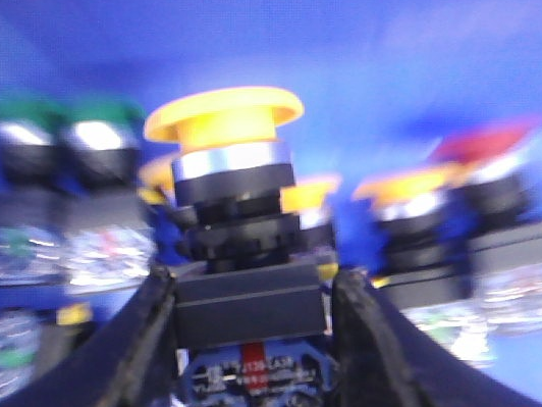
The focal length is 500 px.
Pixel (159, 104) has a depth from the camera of 0.248 m.
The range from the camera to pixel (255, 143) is 0.105 m.
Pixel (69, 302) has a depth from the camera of 0.217 m.
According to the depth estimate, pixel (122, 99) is 0.242 m from the camera.
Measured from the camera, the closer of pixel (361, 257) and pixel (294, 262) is pixel (294, 262).
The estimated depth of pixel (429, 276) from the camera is 0.216 m.
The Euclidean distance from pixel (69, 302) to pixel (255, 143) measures 0.151 m.
